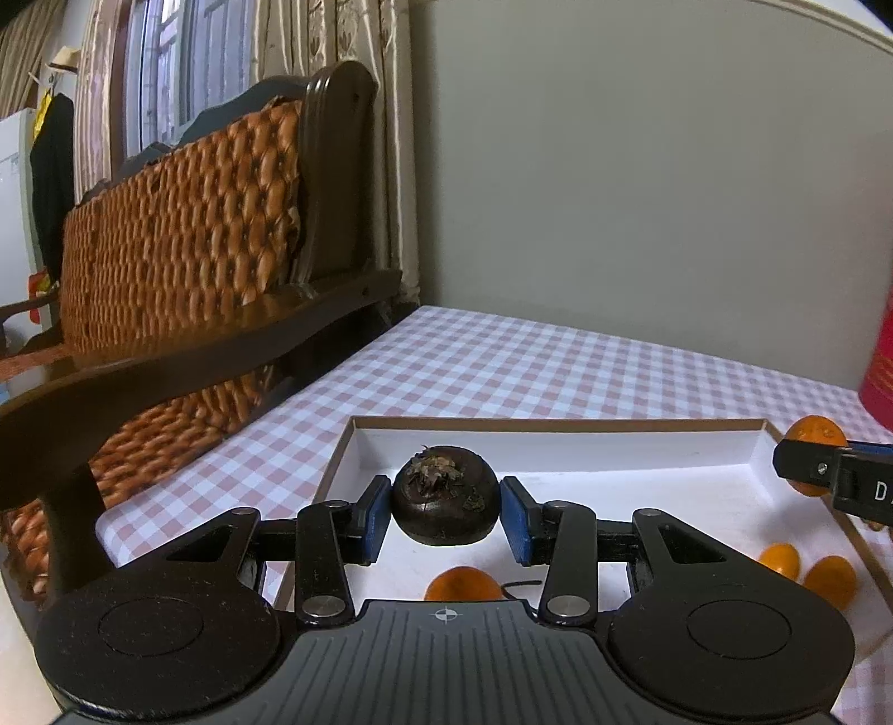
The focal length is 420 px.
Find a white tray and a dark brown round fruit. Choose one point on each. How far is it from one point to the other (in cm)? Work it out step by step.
White tray: pixel (708, 474), depth ≈ 27.5 cm
Dark brown round fruit: pixel (445, 497), depth ≈ 13.3 cm
Gap in the image plane ≈ 21.2 cm
Depth gap = 27.5 - 13.3 = 14.2 cm
Distance = sqrt(gap in the image plane^2 + depth gap^2) = sqrt(21.2^2 + 14.2^2) = 25.5 cm
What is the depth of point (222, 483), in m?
0.283
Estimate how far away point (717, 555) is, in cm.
6.9
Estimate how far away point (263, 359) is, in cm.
41.2
